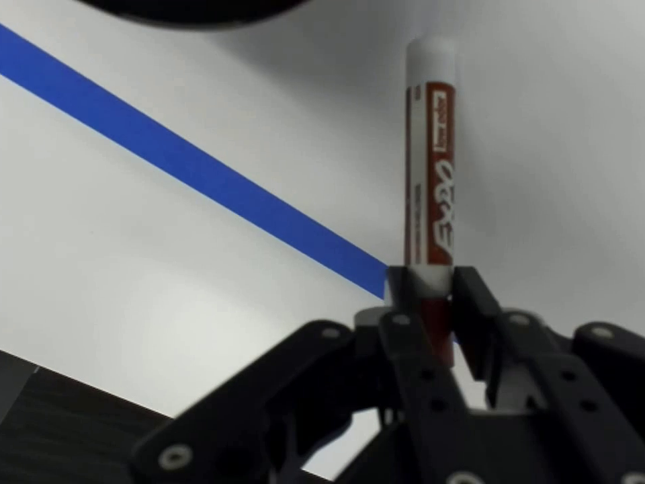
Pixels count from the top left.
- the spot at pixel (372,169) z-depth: 23.0 cm
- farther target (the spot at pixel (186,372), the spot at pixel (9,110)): The spot at pixel (186,372)
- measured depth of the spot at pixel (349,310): 29.8 cm
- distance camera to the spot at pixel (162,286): 30.1 cm
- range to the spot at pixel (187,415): 9.3 cm
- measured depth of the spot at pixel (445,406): 8.8 cm
